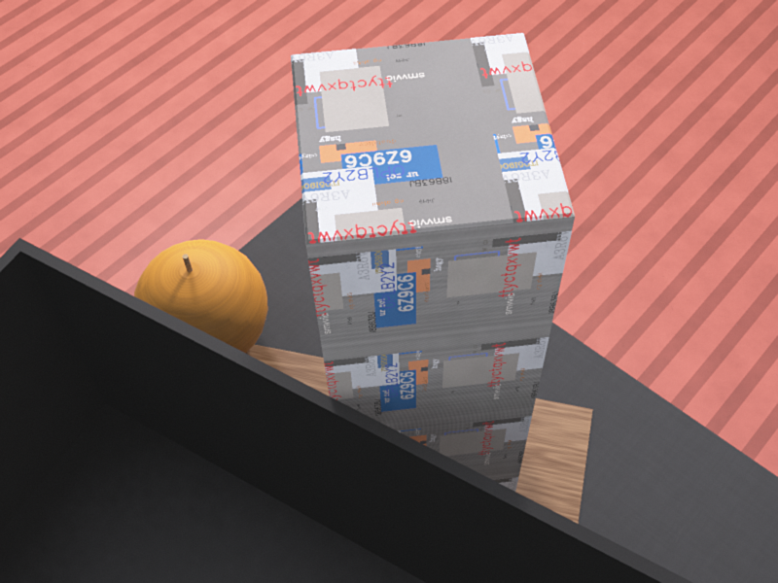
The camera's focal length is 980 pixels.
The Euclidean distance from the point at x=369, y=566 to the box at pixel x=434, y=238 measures 19.6 centimetres.
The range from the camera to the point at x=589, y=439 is 43.5 centimetres.
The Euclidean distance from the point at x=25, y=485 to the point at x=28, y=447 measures 2.1 centimetres.
